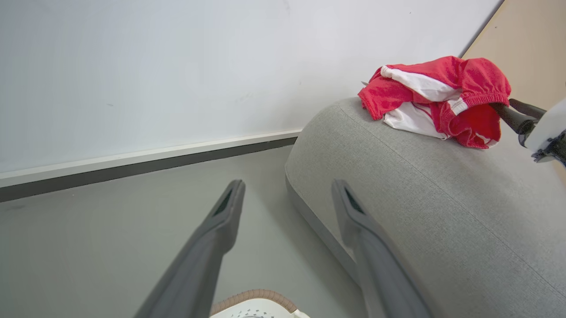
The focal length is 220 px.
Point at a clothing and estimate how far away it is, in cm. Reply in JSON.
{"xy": [449, 85], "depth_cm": 37.2}
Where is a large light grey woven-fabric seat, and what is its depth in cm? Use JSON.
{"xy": [466, 204], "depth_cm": 32.1}
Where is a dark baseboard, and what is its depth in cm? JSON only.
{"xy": [69, 179], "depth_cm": 45.0}
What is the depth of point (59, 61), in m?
0.320
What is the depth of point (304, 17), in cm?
52.8
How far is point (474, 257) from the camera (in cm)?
30.1
